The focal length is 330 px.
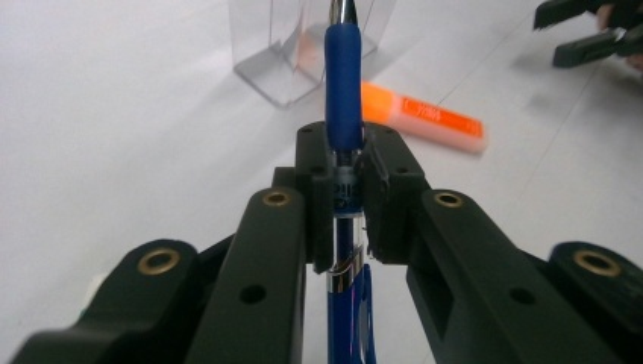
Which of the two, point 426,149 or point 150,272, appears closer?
point 150,272

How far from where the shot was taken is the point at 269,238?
6.4cm

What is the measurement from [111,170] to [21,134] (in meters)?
0.06

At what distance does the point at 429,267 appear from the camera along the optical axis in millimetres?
77

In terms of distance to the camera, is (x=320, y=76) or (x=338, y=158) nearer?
(x=338, y=158)

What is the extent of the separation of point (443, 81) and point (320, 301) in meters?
0.22

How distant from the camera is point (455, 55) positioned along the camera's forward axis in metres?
0.32

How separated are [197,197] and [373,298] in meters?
0.12

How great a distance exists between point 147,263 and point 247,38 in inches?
7.60

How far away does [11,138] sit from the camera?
19.4 cm

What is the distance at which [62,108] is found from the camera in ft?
0.69

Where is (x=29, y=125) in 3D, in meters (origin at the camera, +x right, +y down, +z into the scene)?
(-0.180, -0.035, 0.201)

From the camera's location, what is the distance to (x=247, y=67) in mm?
238

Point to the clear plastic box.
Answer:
(304, 46)

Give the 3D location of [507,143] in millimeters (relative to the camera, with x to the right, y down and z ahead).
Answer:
(152, -32, 269)

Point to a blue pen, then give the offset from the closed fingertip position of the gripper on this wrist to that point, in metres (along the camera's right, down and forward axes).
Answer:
(343, 97), offset (0.002, -0.020, -0.012)

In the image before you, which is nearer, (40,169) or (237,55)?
(40,169)

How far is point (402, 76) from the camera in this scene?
28.7cm

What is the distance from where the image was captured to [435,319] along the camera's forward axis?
71 mm

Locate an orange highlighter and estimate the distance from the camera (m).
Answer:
(420, 117), 0.240 m
